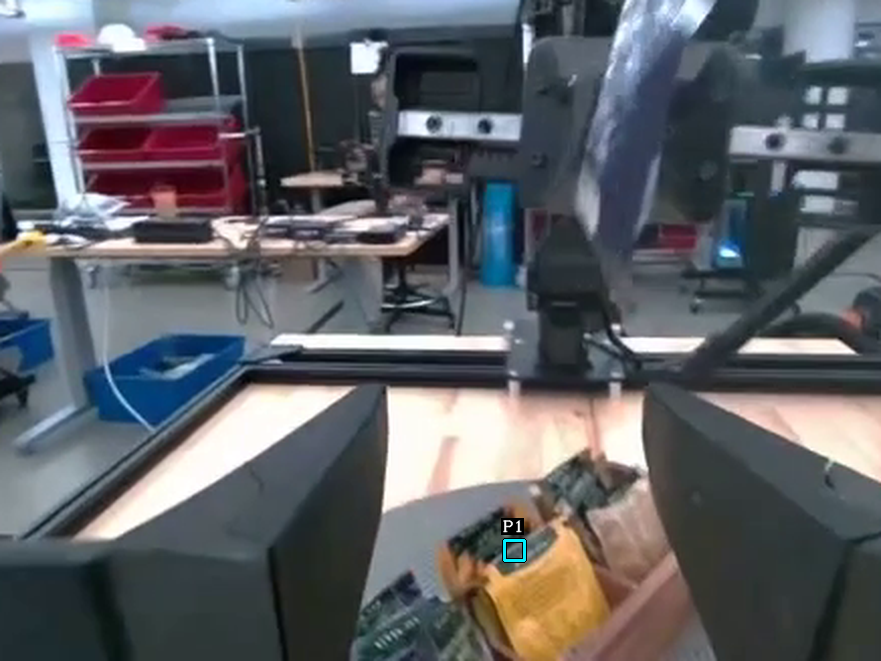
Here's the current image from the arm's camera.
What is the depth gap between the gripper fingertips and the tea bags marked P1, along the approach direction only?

approx. 0.170 m

